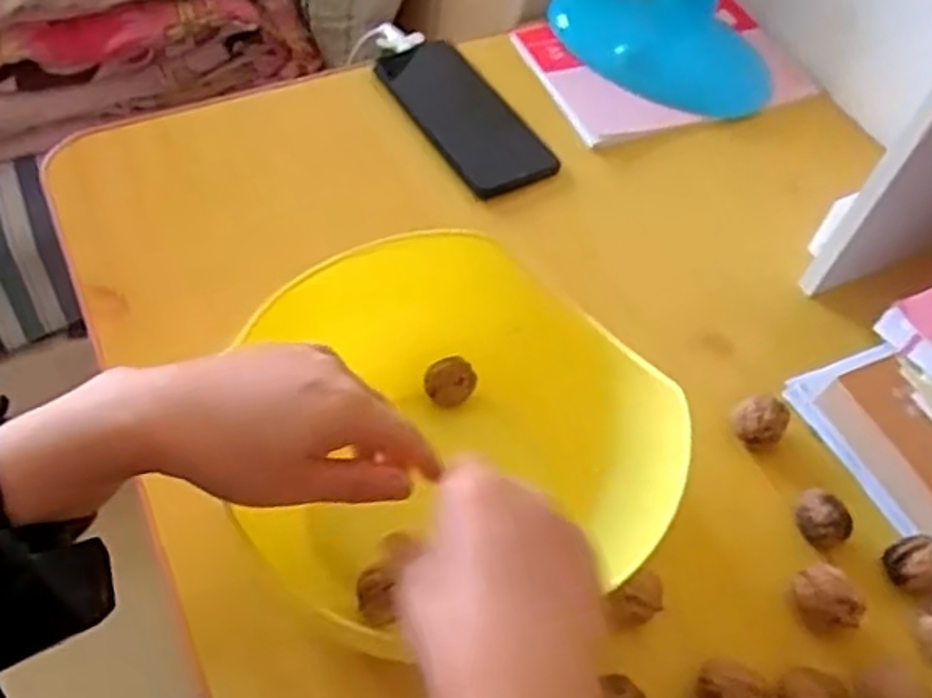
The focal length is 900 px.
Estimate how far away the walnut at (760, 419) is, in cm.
51.8
